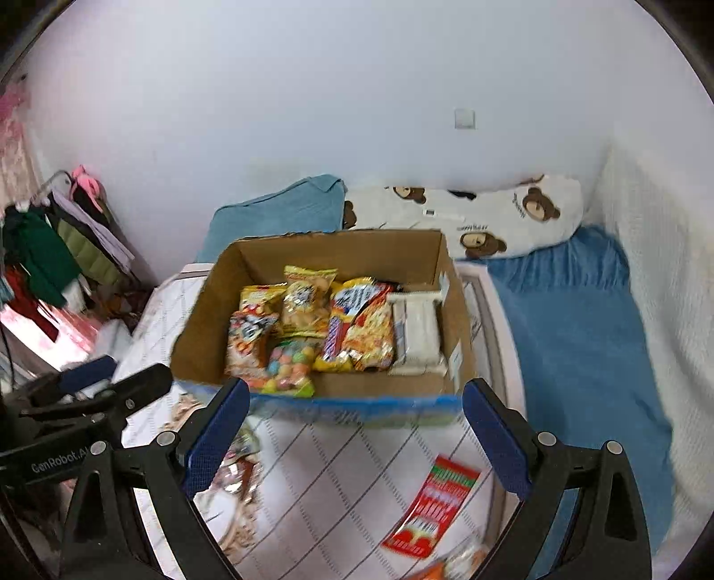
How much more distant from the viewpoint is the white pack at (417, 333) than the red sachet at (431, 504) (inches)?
4.0 in
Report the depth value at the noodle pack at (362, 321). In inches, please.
15.4 in
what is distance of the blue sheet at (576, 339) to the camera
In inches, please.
27.4 in
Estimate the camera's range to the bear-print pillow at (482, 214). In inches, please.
38.5 in
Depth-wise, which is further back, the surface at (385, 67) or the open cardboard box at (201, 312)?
the surface at (385, 67)
